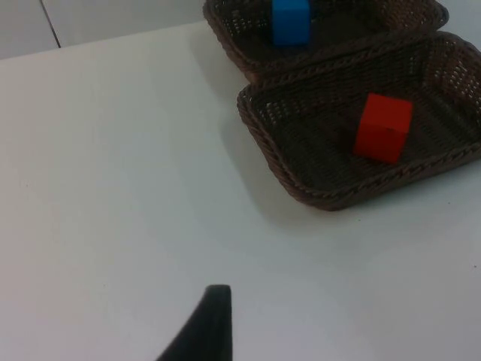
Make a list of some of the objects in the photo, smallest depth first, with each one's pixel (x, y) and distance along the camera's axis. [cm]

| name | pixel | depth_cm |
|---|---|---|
| red cube | [384, 126] | 47.9 |
| brown wicker basket | [304, 122] | 56.1 |
| blue cube | [291, 19] | 62.7 |
| brown wicker basket | [243, 28] | 67.6 |

